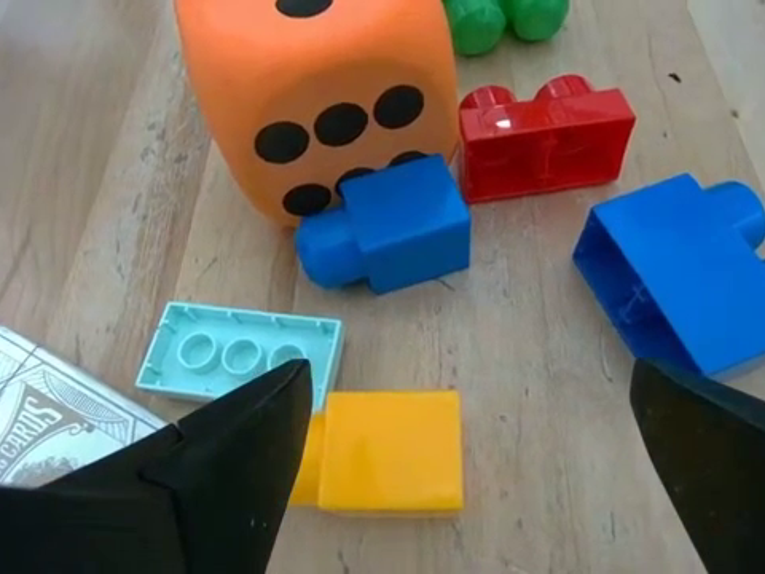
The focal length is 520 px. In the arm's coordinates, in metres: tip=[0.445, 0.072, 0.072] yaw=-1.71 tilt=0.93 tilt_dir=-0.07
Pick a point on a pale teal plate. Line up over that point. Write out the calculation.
Pale teal plate: at (241, 354)
Where the gripper would land: (471, 456)
Gap right in the picture ~ -0.077 m
Gap up in the picture ~ 0.033 m
Picture right, in the arm's axes = (cos(yaw), sin(yaw)) = (cos(-1.71), sin(-1.71)) = (-0.139, -0.990)
Picture up, in the arm's axes = (-sin(yaw), cos(yaw)) = (0.990, -0.139)
Move = gap right * picture right + gap up * picture up = -0.077 * (-0.139, -0.990) + 0.033 * (0.990, -0.139) = (0.043, 0.072) m
Goal = tip + move = (0.445, 0.072) + (0.043, 0.072) = (0.488, 0.144) m
Length of the move = sqrt(0.043**2 + 0.072**2) = 0.084 m
Lined up to begin with (within 0.02 m)? 0.084 >= 0.02, so no
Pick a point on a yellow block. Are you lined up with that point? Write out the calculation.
Yellow block: at (384, 450)
Where the gripper would land: (471, 456)
Gap right in the picture ~ -0.023 m
Gap up in the picture ~ -0.005 m
Picture right, in the arm's axes = (cos(yaw), sin(yaw)) = (cos(-1.71), sin(-1.71)) = (-0.139, -0.990)
Picture up, in the arm's axes = (-sin(yaw), cos(yaw)) = (0.990, -0.139)
Move = gap right * picture right + gap up * picture up = -0.023 * (-0.139, -0.990) + (-0.005) * (0.990, -0.139) = (-0.002, 0.023) m
Goal = tip + move = (0.445, 0.072) + (-0.002, 0.023) = (0.443, 0.095) m
Length of the move = sqrt((-0.002)**2 + 0.023**2) = 0.023 m
Lined up (within 0.02 m)? 0.023 >= 0.02, so no
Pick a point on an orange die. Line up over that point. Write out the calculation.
Orange die: at (313, 96)
Where the gripper would land: (471, 456)
Gap right in the picture ~ -0.041 m
Gap up in the picture ~ 0.083 m
Picture right, in the arm's axes = (cos(yaw), sin(yaw)) = (cos(-1.71), sin(-1.71)) = (-0.139, -0.990)
Picture up, in the arm's axes = (-sin(yaw), cos(yaw)) = (0.990, -0.139)
Move = gap right * picture right + gap up * picture up = -0.041 * (-0.139, -0.990) + 0.083 * (0.990, -0.139) = (0.088, 0.029) m
Goal = tip + move = (0.445, 0.072) + (0.088, 0.029) = (0.533, 0.101) m
Length of the move = sqrt(0.088**2 + 0.029**2) = 0.093 m
Lined up to begin with (within 0.02 m)? 0.093 >= 0.02, so no
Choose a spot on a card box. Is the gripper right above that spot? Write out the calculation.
Card box: at (18, 423)
Where the gripper would land: (471, 456)
Gap right in the picture ~ -0.140 m
Gap up in the picture ~ 0.007 m
Picture right, in the arm's axes = (cos(yaw), sin(yaw)) = (cos(-1.71), sin(-1.71)) = (-0.139, -0.990)
Picture up, in the arm's axes = (-sin(yaw), cos(yaw)) = (0.990, -0.139)
Move = gap right * picture right + gap up * picture up = -0.140 * (-0.139, -0.990) + 0.007 * (0.990, -0.139) = (0.026, 0.138) m
Goal = tip + move = (0.445, 0.072) + (0.026, 0.138) = (0.471, 0.210) m
Length of the move = sqrt(0.026**2 + 0.138**2) = 0.140 m
Lined up (within 0.02 m)? 0.140 >= 0.02, so no
